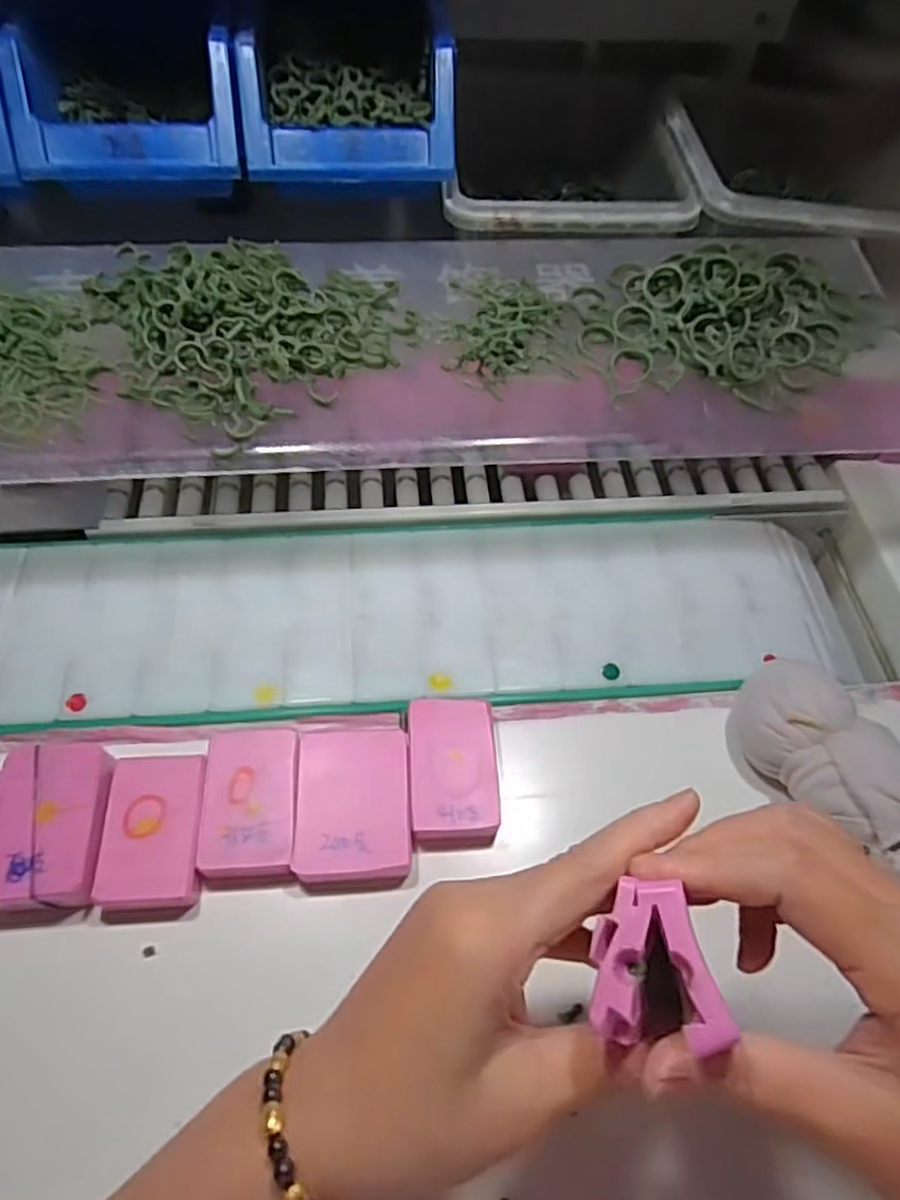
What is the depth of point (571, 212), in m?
0.480
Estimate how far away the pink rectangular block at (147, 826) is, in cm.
34.2
